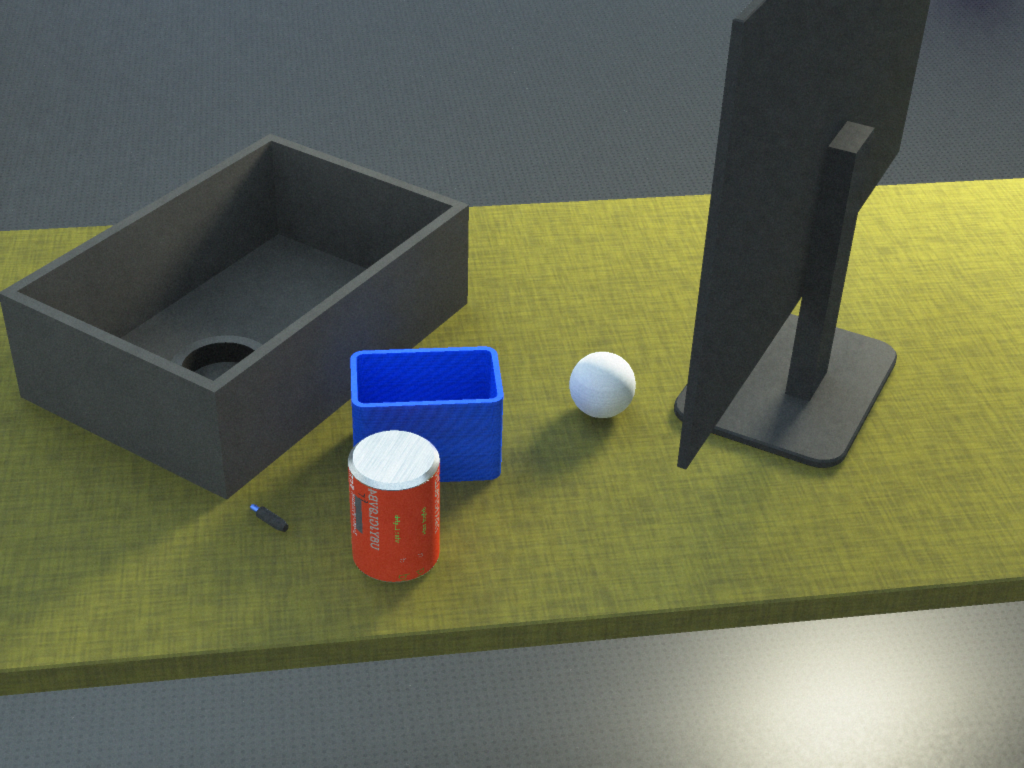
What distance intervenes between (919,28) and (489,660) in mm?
988

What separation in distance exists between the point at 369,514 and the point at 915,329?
26.38 inches

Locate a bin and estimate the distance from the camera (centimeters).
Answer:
(439,422), 131.2 centimeters

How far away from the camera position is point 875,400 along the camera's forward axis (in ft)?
4.797

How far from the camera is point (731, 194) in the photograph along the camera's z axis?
1.063 metres

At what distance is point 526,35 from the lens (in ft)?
11.871

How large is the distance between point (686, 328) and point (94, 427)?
60.2cm

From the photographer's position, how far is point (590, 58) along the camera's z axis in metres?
3.525

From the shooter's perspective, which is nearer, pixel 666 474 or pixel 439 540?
pixel 439 540

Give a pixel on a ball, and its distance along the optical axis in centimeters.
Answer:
(602, 385), 139.3 centimeters

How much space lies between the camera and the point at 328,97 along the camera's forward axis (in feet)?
10.908

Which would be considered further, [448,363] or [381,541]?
[448,363]

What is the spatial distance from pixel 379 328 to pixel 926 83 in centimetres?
238.6

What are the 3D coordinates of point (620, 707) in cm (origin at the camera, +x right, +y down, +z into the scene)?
(14.2, 42.2, 195.3)

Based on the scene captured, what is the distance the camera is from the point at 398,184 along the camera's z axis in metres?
1.541

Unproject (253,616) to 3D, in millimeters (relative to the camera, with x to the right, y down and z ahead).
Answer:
(-210, 189, 1215)

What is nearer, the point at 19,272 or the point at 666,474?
the point at 666,474

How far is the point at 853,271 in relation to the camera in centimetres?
165.6

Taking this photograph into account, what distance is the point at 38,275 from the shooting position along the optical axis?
1.387m
